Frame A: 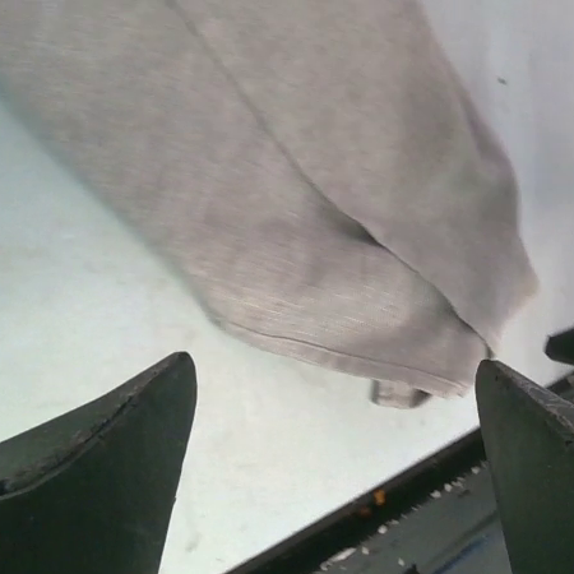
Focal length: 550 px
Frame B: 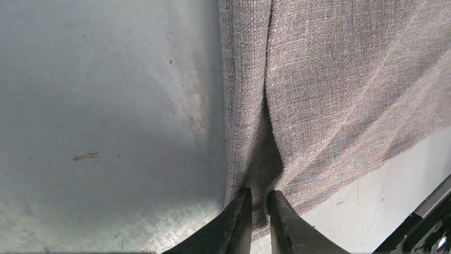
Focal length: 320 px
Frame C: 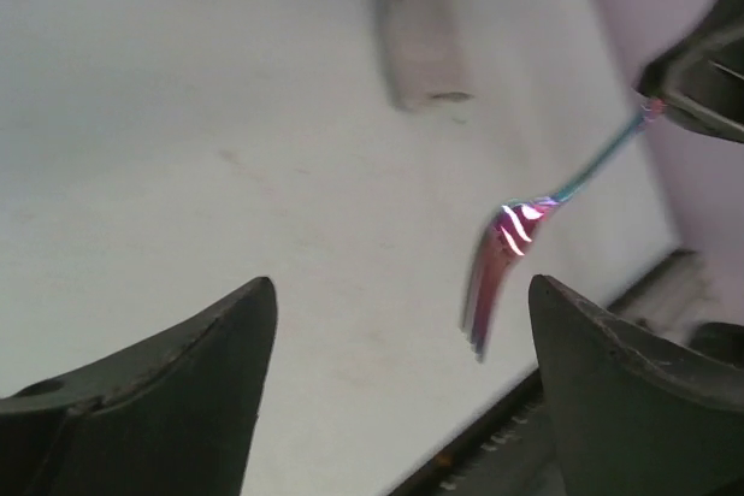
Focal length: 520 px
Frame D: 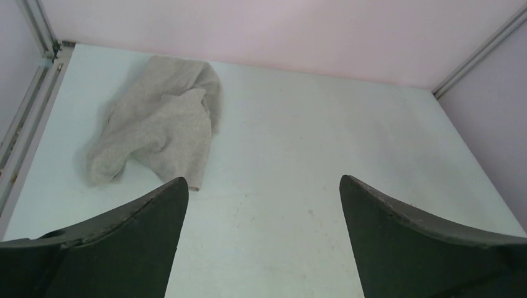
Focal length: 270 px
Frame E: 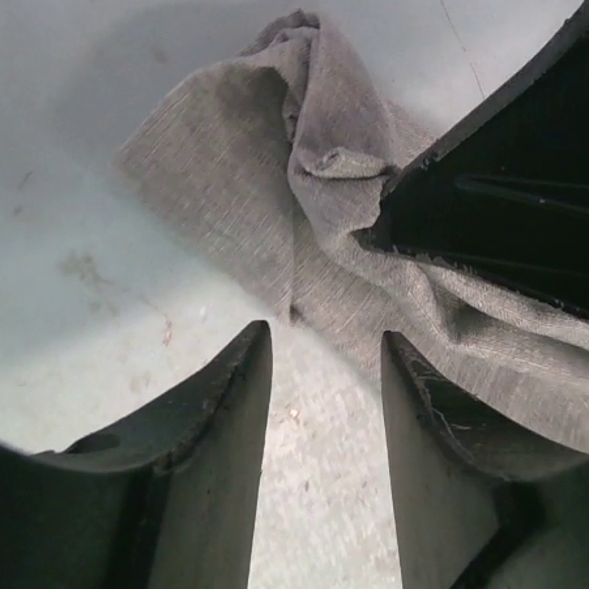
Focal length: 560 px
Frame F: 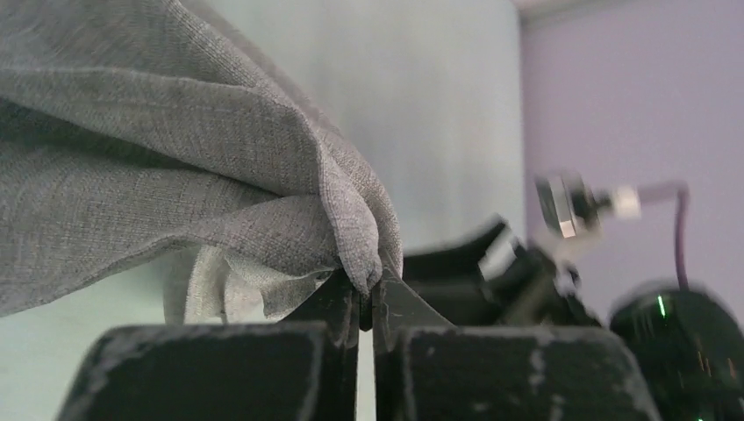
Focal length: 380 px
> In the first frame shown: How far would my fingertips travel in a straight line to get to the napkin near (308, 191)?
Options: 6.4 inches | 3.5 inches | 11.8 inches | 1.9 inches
6.4 inches
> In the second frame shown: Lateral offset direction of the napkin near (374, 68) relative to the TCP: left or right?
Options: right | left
right
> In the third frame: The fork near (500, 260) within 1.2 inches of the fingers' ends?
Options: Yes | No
No
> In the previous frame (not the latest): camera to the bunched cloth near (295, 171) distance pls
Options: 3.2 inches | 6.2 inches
6.2 inches
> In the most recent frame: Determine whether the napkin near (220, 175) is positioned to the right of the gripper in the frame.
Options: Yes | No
No
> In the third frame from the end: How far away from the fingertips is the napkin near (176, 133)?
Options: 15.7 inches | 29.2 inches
15.7 inches
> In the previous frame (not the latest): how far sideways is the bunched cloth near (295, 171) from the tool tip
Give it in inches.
Left: 0.3 inches
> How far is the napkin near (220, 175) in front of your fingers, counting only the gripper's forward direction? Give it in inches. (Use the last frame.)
1.0 inches
